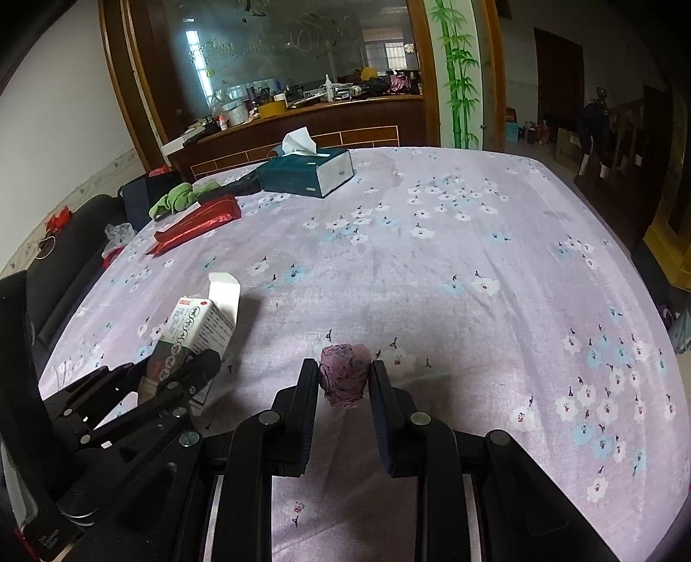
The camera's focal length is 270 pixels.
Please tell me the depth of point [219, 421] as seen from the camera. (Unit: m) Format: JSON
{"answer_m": 0.168}
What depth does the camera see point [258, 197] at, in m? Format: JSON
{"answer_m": 0.431}
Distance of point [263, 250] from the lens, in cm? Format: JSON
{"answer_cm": 30.6}
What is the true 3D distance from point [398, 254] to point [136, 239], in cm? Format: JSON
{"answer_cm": 56.2}
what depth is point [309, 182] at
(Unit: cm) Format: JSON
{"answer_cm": 36.6}
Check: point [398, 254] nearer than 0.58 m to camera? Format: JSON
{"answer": true}
